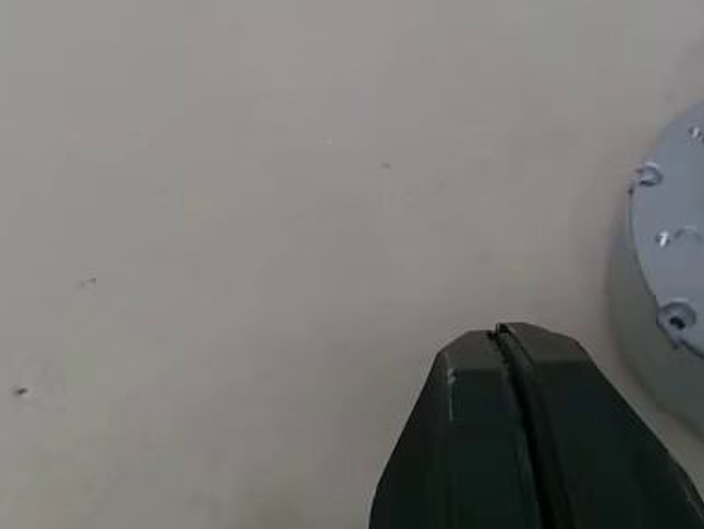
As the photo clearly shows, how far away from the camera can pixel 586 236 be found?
15.7cm

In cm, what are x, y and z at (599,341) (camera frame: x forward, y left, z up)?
(14.3, -5.0, -1.6)

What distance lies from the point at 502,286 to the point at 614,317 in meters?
0.02

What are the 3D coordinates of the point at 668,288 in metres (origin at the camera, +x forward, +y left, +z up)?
(0.121, -0.055, -0.004)

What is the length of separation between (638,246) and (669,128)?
0.03 meters

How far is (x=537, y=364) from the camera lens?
77 mm

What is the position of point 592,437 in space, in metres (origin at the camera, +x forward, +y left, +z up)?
(0.066, -0.023, -0.016)

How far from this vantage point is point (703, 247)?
0.12 meters

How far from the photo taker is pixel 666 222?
130 millimetres

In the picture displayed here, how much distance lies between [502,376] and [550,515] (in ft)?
0.06

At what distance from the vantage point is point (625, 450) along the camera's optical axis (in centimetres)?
6.5

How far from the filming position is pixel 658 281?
0.400ft

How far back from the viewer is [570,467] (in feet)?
0.20

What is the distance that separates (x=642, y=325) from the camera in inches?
5.03

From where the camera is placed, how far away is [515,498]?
61 millimetres
